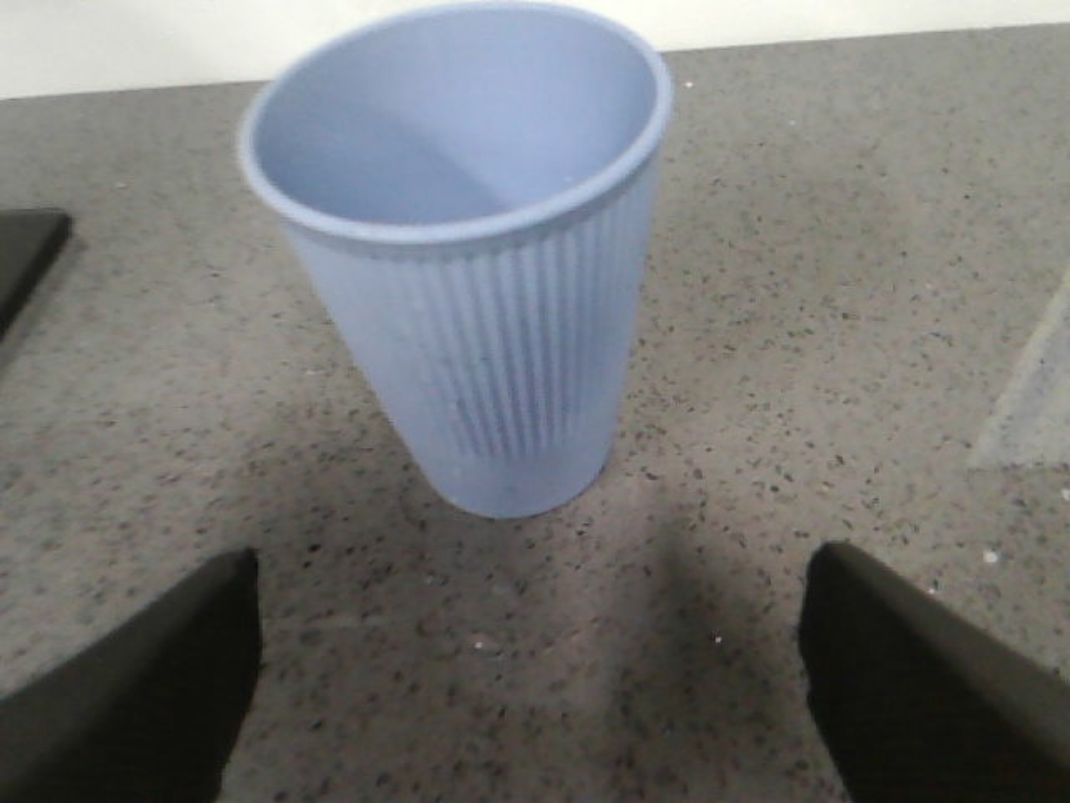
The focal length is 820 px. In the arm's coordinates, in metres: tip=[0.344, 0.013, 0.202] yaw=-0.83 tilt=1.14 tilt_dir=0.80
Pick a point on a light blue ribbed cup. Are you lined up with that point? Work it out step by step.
Light blue ribbed cup: at (455, 158)
Spot straight below the gripper: (595, 792)
Offset right in the image ≈ -0.018 m
Offset up in the image ≈ 0.122 m
Image right, in the arm's axes = (cos(yaw), sin(yaw)) = (cos(-0.83), sin(-0.83)) = (0.675, -0.738)
Image up, in the arm's axes = (-sin(yaw), cos(yaw)) = (0.738, 0.675)
Move = offset right × image right + offset up × image up = -0.018 × (0.675, -0.738) + 0.122 × (0.738, 0.675) = (0.078, 0.096) m
Target = tip + move = (0.344, 0.013) + (0.078, 0.096) = (0.422, 0.109) m
Distance to move = √(0.078² + 0.096²) = 0.124 m
Lined up (within 0.02 m)? 0.124 ≥ 0.02, so no
